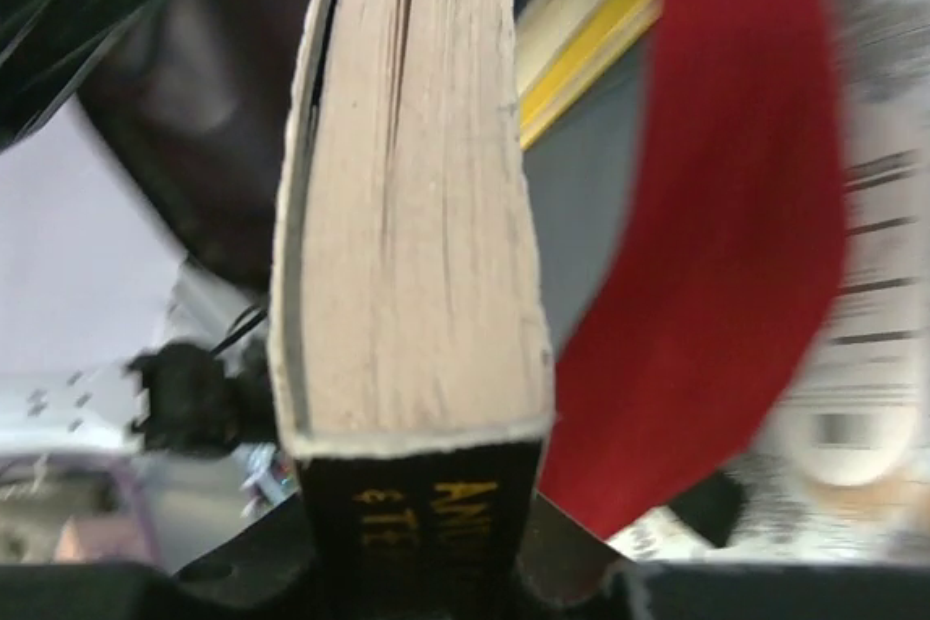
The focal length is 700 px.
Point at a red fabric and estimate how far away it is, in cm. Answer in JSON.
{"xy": [705, 316], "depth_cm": 27.3}
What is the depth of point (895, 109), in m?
0.31
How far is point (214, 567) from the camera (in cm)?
7.3
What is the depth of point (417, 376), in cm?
6.3
